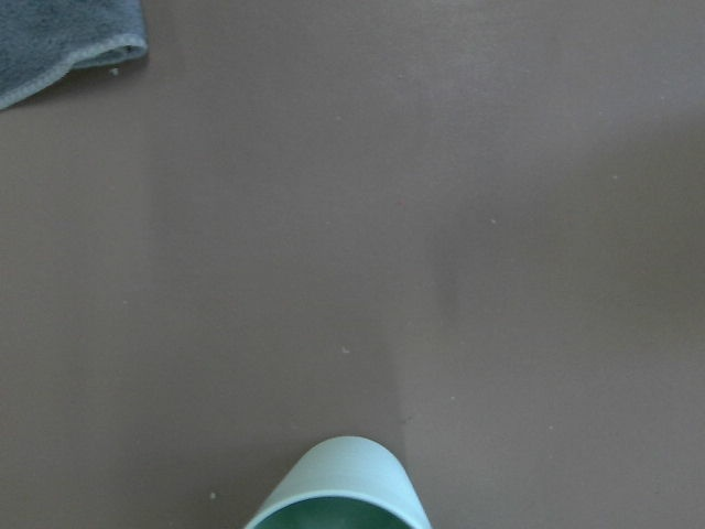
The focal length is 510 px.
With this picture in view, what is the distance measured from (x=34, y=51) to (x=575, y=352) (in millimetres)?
290

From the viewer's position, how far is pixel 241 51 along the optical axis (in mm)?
246

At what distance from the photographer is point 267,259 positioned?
245mm

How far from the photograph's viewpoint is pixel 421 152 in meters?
0.24

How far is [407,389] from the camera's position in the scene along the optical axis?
242mm

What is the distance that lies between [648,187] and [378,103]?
5.22 inches

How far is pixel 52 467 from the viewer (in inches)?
9.81

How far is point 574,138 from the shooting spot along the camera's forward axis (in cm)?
23.9

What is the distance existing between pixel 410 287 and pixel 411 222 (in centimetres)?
3.1

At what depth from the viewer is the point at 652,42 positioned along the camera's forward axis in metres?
0.24

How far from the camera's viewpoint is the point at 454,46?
0.793ft

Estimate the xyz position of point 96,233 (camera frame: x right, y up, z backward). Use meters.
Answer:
(-0.126, 0.015, -0.248)

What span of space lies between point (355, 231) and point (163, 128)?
0.347ft

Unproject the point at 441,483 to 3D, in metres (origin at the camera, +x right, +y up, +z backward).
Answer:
(0.041, -0.104, -0.241)

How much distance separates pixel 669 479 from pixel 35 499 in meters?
0.30

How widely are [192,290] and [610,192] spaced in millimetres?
204

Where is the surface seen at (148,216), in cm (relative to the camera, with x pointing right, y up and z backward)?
(-10.0, 2.2, -24.7)

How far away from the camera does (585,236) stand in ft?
0.78
